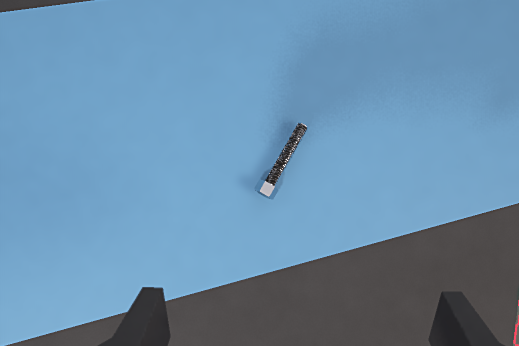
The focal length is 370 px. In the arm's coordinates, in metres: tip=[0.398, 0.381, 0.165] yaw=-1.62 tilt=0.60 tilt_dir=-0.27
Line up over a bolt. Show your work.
Bolt: at (280, 163)
Going straight down, the gripper lands at: (263, 273)
Gap right in the picture ≈ 0.008 m
Gap up in the picture ≈ 0.072 m
Picture right, in the arm's axes = (cos(yaw), sin(yaw)) = (cos(-1.62), sin(-1.62)) = (-0.049, -0.999)
Picture up, in the arm's axes = (-sin(yaw), cos(yaw)) = (0.999, -0.049)
Move = gap right × picture right + gap up × picture up = 0.008 × (-0.049, -0.999) + 0.072 × (0.999, -0.049) = (0.072, -0.012) m
New position = tip + move = (0.398, 0.381) + (0.072, -0.012) = (0.470, 0.369) m
Length of the move = √(0.072² + (-0.012)²) = 0.073 m
Lined up to begin with (within 0.02 m)? 0.073 ≥ 0.02, so no
